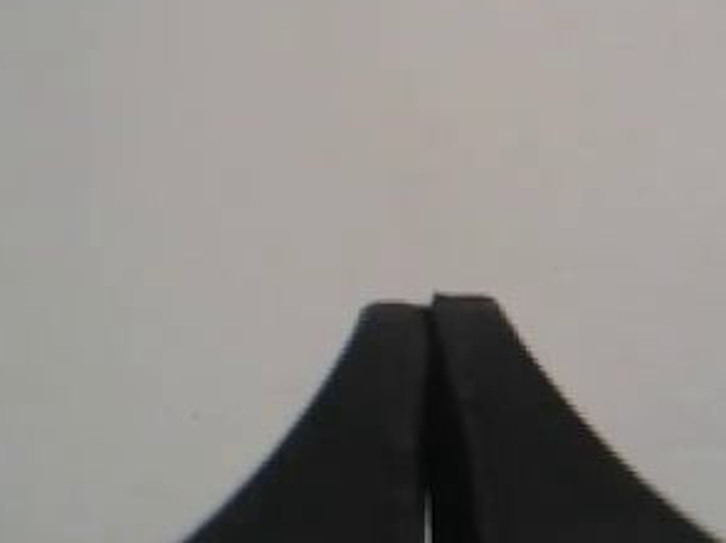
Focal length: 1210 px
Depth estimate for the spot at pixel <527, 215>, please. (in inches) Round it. Roughly 15 inches.
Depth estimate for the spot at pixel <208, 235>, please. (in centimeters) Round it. Depth: 41 centimeters.
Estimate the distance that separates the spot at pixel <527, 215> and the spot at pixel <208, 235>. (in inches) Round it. That's roughly 4 inches.
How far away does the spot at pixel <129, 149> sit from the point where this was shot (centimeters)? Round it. 45 centimeters from the camera.
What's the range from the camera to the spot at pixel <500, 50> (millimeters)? Close to 454 millimeters.
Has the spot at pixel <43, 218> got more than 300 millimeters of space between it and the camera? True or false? true
